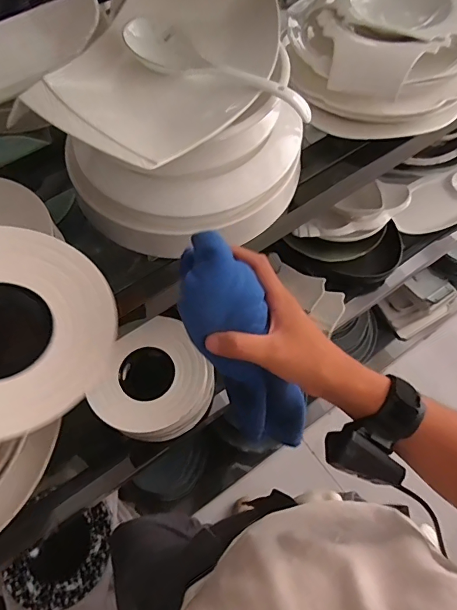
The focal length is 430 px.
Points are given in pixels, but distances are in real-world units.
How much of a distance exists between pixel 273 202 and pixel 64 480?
35.61 inches

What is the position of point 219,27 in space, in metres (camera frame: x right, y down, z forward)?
(-0.010, -0.321, 0.494)

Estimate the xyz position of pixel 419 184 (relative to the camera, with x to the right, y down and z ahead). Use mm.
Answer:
(437, -275, 975)

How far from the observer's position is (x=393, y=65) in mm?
563

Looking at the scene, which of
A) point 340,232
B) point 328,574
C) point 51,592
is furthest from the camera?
point 51,592

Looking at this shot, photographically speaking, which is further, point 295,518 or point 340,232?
point 340,232

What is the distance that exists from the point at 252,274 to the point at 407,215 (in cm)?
75.2

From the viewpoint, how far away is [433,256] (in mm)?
1348

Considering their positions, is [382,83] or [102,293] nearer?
[102,293]

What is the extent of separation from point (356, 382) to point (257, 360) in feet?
0.275

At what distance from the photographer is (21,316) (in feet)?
1.194

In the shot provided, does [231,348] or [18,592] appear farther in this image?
[18,592]

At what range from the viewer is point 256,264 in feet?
1.227

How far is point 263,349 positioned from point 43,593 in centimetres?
103.3

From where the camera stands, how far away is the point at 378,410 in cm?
35.7

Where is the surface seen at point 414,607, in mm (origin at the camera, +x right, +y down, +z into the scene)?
(103, 167, 235)

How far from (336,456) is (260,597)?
0.121m

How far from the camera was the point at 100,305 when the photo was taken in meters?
0.391

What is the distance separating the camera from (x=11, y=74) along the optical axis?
60.4 centimetres

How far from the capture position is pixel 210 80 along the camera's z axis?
18.31 inches

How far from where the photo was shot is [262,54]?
1.555ft

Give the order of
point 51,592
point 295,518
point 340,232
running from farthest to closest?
point 51,592
point 340,232
point 295,518

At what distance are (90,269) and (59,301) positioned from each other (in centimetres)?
4.0
